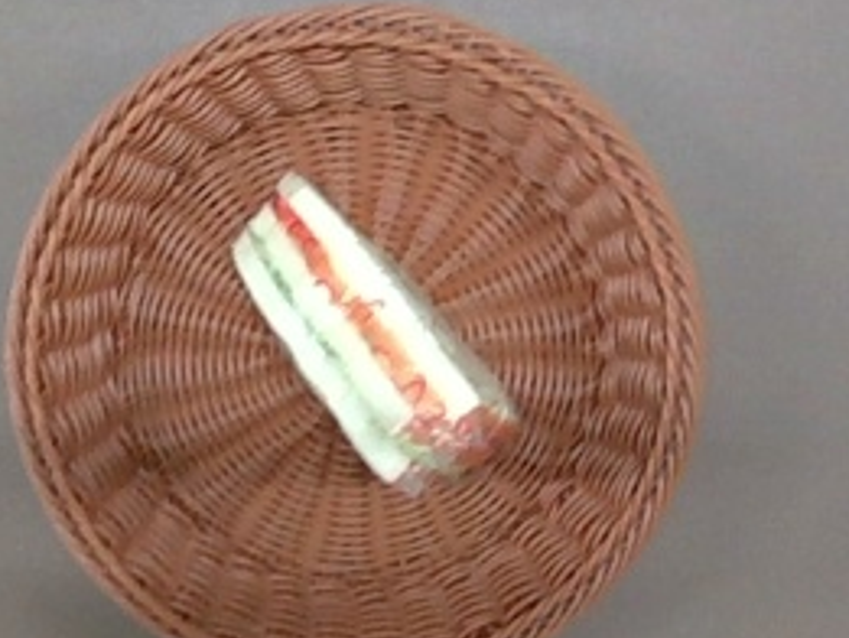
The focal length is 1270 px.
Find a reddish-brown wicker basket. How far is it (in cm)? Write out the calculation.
Location: (203, 483)
Edges: (8, 349), (700, 349)
Size in the image = 700 - 8 = 692 px
Real size ≈ 29.2 cm
Distance from the camera = focal length * real size / size in the image = 1270 * 29.2 / 692 = 53.6 cm
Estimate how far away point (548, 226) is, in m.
0.56
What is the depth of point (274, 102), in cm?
54.5
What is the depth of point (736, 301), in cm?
58.7
